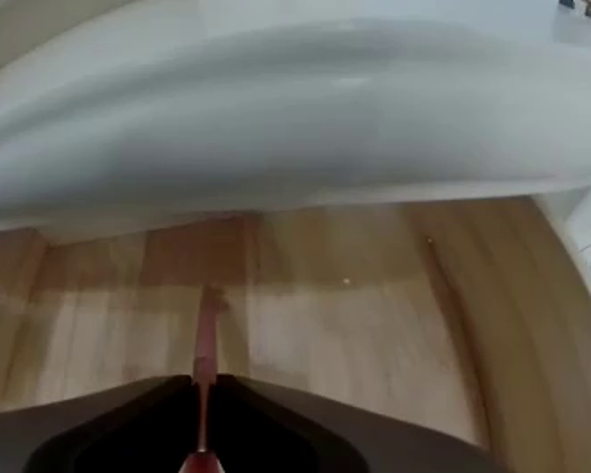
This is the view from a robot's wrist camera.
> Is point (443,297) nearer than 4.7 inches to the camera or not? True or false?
False
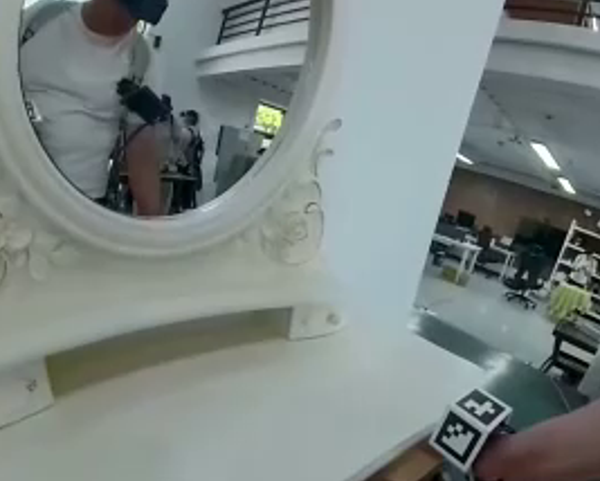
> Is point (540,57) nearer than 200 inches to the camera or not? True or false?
True
